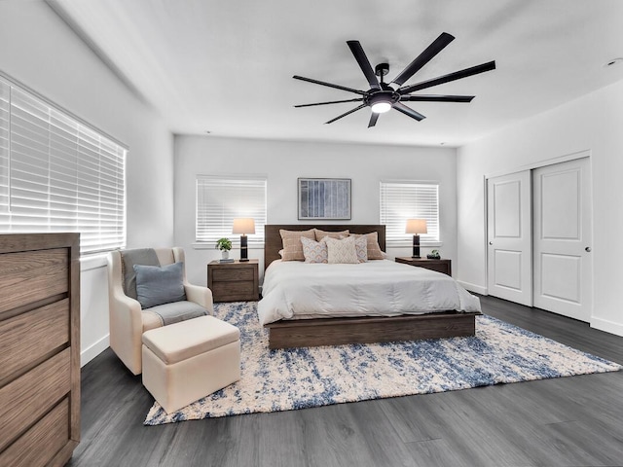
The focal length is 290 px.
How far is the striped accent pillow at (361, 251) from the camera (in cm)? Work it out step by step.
Edges: (360, 236), (362, 262)
Actual size ~ 39.8 cm
Size in the image = sqrt((362 - 360)**2 + (262 - 236)**2) = 26 px
Distance from the camera = focal length * actual size / size in the image = 290 * 39.8 / 26 = 443.9 cm
